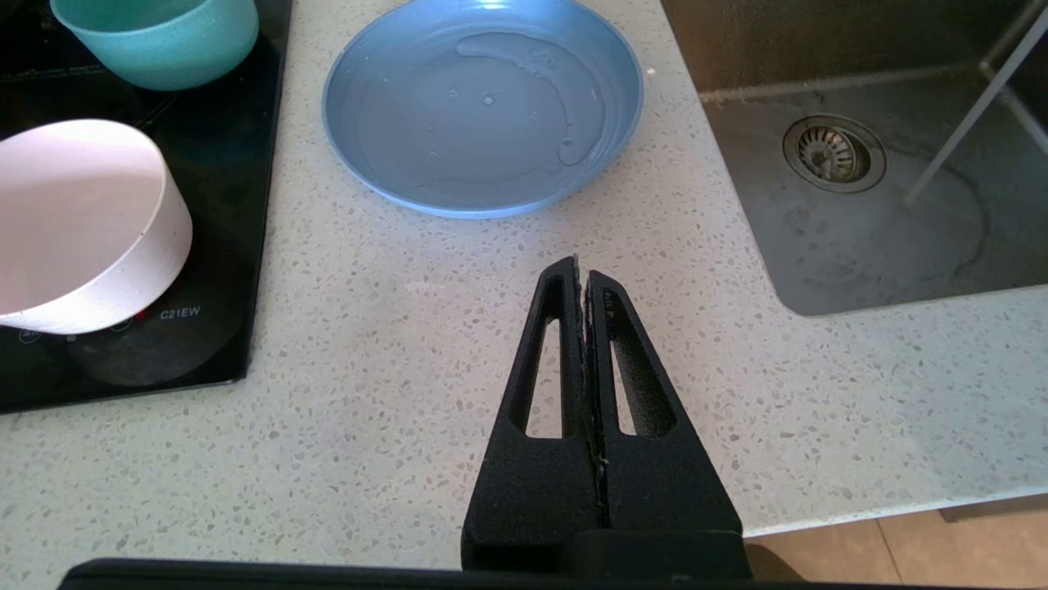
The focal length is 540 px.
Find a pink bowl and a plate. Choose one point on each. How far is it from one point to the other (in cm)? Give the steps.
Pink bowl: pixel (83, 221), depth: about 32.4 cm
Plate: pixel (484, 107), depth: about 37.0 cm
Difference in the image plane: about 25.8 cm
Depth difference = 37.0 - 32.4 = 4.6 cm
Straight-line distance = sqrt(difference in the image plane^2 + depth difference^2) = sqrt(25.8^2 + 4.6^2) = 26.2 cm
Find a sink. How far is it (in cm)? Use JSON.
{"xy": [860, 229], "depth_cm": 57.9}
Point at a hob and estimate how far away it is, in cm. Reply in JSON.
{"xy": [122, 360], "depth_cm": 29.4}
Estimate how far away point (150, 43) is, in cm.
33.3
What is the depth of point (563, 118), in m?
0.36
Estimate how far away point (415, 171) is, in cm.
34.0
